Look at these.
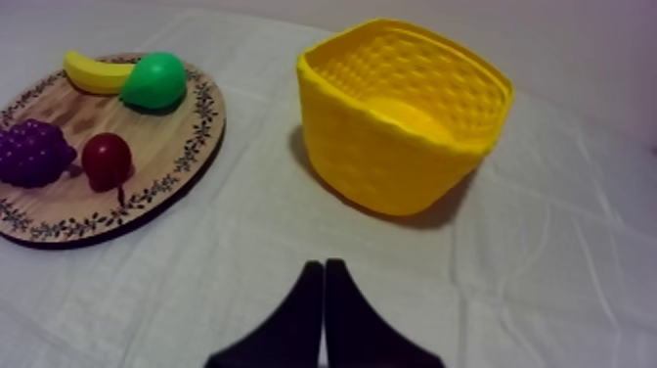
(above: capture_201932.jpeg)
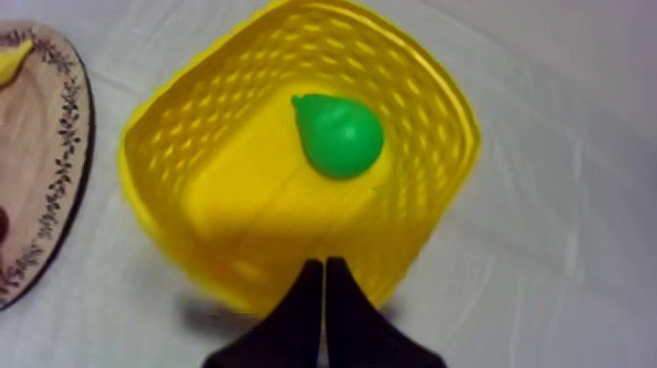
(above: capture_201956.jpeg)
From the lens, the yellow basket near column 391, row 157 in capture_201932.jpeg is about 283 mm away.
